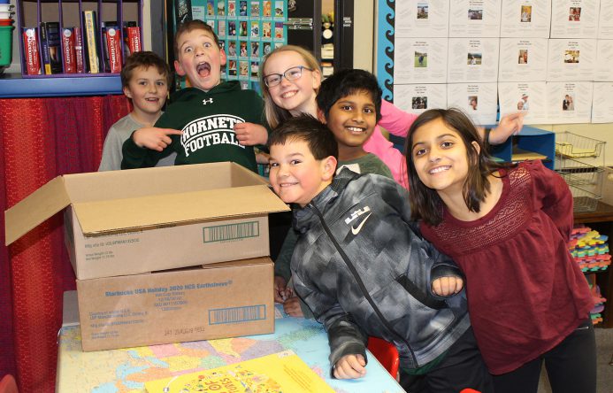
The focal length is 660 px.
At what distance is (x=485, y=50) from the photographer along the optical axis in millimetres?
3244

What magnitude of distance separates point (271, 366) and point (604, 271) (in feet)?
8.36

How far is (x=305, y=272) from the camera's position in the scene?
154 cm

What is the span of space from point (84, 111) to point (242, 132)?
2.63ft

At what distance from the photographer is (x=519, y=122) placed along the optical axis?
6.47 ft

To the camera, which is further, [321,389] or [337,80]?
[337,80]

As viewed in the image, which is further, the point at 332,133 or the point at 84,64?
the point at 84,64

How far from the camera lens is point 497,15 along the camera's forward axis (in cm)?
321

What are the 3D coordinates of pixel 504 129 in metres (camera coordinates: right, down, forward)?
(0.57, -0.19, 1.91)

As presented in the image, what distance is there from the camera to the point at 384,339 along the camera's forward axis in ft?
5.15

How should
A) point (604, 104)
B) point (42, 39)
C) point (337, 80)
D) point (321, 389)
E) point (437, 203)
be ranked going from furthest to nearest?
point (604, 104), point (42, 39), point (337, 80), point (437, 203), point (321, 389)

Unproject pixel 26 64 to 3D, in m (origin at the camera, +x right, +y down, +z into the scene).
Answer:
(-1.01, -0.48, 2.39)

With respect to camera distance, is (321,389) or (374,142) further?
(374,142)

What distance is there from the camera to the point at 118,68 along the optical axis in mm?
2473

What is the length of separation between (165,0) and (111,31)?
35cm

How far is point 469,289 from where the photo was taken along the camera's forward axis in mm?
1595

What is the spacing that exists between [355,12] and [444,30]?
0.46 meters

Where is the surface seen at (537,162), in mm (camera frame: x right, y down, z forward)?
(576, -85, 1654)

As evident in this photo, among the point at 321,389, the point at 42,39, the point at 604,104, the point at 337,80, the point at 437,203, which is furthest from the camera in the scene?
the point at 604,104

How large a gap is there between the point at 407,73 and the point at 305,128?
1.68m

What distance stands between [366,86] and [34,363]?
1.72 m

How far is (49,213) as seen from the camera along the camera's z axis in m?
1.35

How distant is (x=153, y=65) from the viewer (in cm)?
240
